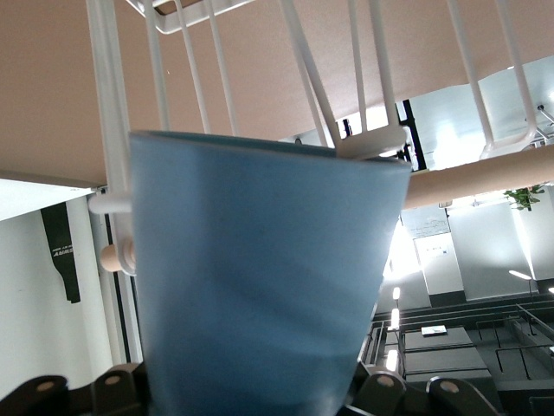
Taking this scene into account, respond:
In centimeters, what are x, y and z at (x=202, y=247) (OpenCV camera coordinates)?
(-1.8, 0.8, 7.6)

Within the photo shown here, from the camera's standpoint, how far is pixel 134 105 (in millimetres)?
364

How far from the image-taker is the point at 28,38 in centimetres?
24.0

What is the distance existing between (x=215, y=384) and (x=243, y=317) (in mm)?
23

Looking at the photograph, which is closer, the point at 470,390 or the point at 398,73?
the point at 470,390

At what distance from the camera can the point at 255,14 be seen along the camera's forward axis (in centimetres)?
25.7

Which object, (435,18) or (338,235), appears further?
(435,18)

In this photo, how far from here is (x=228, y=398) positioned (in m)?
0.090

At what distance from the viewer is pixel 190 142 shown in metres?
0.069

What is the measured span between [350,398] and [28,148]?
19.02 inches

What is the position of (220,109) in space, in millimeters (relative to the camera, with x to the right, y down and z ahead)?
(-74, -126, 415)

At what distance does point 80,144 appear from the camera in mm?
439

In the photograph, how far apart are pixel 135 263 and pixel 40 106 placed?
0.336 meters

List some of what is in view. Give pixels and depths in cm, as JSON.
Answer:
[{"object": "wooden dowel", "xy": [486, 178], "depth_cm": 12.4}, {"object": "cup", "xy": [260, 278], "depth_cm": 7.8}]

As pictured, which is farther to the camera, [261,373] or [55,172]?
[55,172]

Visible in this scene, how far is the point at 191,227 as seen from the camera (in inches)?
2.95

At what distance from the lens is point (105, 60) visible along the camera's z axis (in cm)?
16.4
